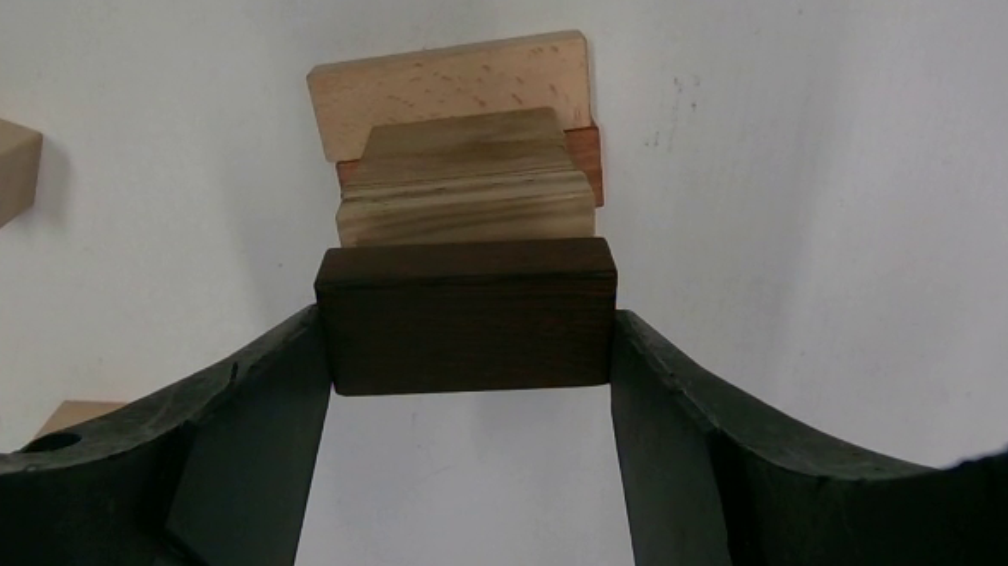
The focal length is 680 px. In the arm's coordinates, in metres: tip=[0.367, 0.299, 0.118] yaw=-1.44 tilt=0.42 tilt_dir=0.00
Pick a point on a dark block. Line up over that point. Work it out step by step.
Dark block: at (509, 313)
Spot straight below the gripper: (470, 320)
Offset right in the image ≈ 0.007 m
Offset up in the image ≈ 0.008 m
Image right, in the arm's axes = (cos(yaw), sin(yaw)) = (cos(-1.44), sin(-1.44)) = (0.130, -0.991)
Image up, in the arm's axes = (-sin(yaw), cos(yaw)) = (0.991, 0.130)
Move = offset right × image right + offset up × image up = 0.007 × (0.130, -0.991) + 0.008 × (0.991, 0.130) = (0.009, -0.006) m
New position = tip + move = (0.367, 0.299) + (0.009, -0.006) = (0.376, 0.293) m
Distance to move = √(0.009² + (-0.006)²) = 0.011 m
Lined up before moving (within 0.02 m)? 0.011 < 0.02, so yes
